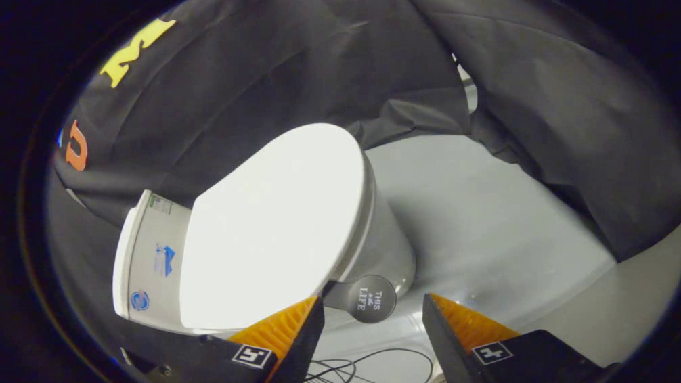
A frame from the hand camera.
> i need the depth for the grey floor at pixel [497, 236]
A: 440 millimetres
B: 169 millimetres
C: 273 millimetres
A: 440 millimetres
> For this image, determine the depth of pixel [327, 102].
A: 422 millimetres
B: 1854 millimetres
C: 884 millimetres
C: 884 millimetres
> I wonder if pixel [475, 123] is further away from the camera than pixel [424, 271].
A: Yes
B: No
A: Yes
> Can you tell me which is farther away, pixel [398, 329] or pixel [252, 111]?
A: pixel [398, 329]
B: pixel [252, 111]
B: pixel [252, 111]
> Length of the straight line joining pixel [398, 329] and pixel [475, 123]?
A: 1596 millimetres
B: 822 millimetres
B: 822 millimetres
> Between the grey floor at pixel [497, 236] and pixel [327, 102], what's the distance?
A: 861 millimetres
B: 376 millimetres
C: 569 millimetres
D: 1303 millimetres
A: 861 millimetres
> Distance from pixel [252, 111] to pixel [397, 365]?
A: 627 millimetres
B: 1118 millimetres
B: 1118 millimetres
